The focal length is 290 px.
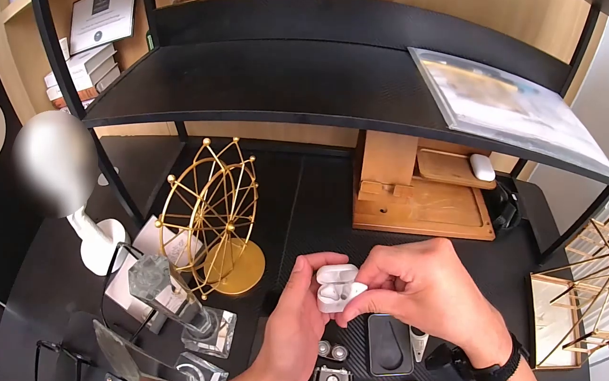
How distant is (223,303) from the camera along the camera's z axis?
1.197ft

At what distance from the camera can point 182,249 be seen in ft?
1.403

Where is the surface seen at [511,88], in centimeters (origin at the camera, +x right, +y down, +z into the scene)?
(31.3, -17.0, 34.6)

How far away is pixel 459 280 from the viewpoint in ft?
0.649

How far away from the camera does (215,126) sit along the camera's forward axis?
684 millimetres

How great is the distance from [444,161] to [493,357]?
37.6cm

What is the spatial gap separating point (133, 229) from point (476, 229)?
0.618 metres

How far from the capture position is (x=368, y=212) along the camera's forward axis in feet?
1.585

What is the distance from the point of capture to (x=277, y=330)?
0.725ft

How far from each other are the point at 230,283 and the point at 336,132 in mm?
432

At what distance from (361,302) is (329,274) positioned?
0.051 meters

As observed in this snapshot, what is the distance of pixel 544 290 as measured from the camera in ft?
1.214

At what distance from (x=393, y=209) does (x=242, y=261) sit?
0.263 metres

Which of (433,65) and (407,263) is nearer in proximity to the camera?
(407,263)

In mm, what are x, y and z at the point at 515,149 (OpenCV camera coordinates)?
(215, -49, 240)

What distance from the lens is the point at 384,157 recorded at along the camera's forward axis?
1.536 ft

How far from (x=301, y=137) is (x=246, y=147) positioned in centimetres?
12.8

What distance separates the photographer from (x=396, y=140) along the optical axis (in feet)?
1.500

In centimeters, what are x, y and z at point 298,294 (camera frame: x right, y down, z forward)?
(-0.5, 8.8, 23.6)
